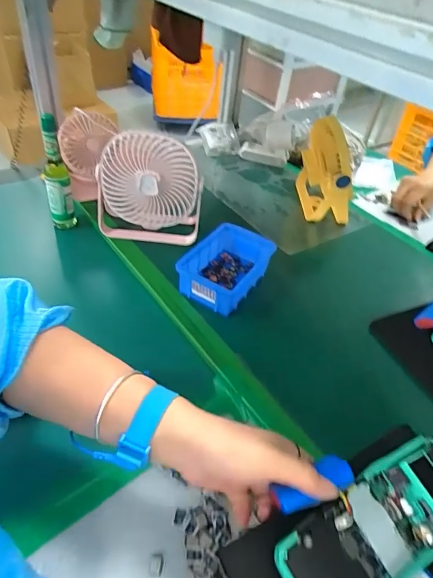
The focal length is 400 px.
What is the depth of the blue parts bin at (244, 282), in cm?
61.1
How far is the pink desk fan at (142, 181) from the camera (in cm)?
64.7
